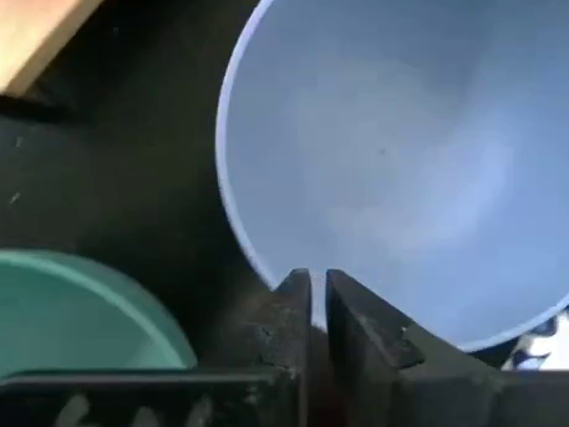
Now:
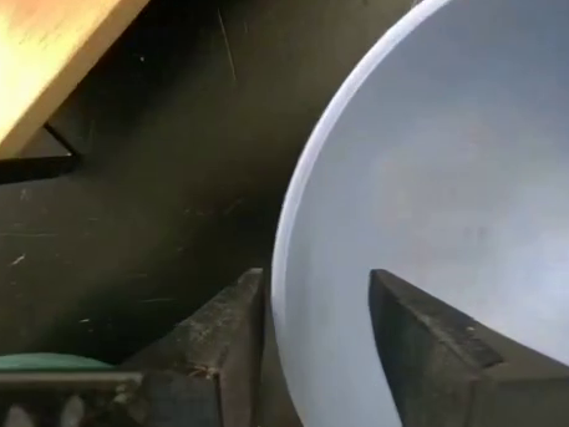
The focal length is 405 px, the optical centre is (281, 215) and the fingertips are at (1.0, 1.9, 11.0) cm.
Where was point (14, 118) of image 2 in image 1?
[24, 58]
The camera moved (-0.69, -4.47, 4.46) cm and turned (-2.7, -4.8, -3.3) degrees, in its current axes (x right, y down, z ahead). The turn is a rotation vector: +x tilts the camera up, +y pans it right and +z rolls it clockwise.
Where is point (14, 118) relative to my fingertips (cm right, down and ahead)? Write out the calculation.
In image 1: (24, 58)
Lens distortion: small
With the camera's turn undone = (24, 58) rotated by (2.7, 4.8, 3.3) degrees = (74, 30)
Disparity in y = 30 - 118 = -88 px
Pixels from centre = 30 - 215 = -185 px
Depth = (focal length * move down - pixels from centre * move ahead) / disparity = (405 * (-4.47) - (-185) * 4.46) / (-88) = (-1810.35 - (-825.1)) / (-88) = -985.25 / (-88) = 11.2 cm
Right of the camera = (x - centre x) * depth / focal length = (14 - 281) * 11.2 / 405 = -7.4 cm
Down from the camera = (y - centre y) * depth / focal length = (118 - 215) * 11.2 / 405 = -2.7 cm
Offset = (right, down, depth) - fingertips = (-7.4, -2.7, 11.2) - (1.0, 1.9, 11.0) = (-8.4, -4.6, 0.2) cm
Would closing now pinch that exact spot? no
